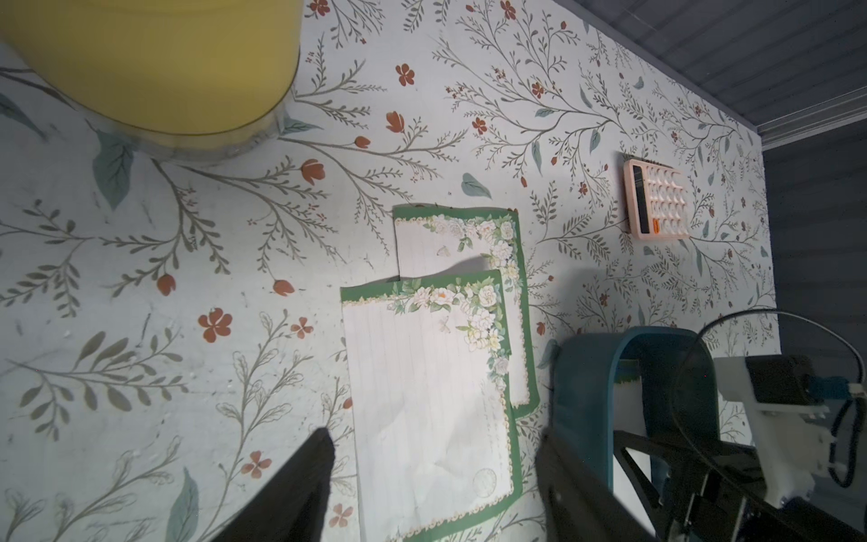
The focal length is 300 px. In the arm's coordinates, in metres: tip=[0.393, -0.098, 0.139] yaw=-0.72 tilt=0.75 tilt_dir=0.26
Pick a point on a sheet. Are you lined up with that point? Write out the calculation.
Sheet: pixel (426, 328)
Where the gripper would land if lowered vertically: (349, 376)
Offset right in the picture ≈ 0.056 m
Offset up in the picture ≈ 0.028 m
Picture right, in the arm's axes = (cos(yaw), sin(yaw)) = (cos(-0.72), sin(-0.72)) = (0.752, -0.659)
Picture up, in the arm's axes = (-sin(yaw), cos(yaw)) = (0.659, 0.752)
Move = offset right × picture right + offset up × picture up = 0.056 × (0.752, -0.659) + 0.028 × (0.659, 0.752) = (0.061, -0.016) m
New position = tip + move = (0.393, -0.098) + (0.061, -0.016) = (0.454, -0.114) m
Distance to move = √(0.061² + (-0.016)²) = 0.063 m
Lined up (within 0.02 m)? 0.063 ≥ 0.02, so no
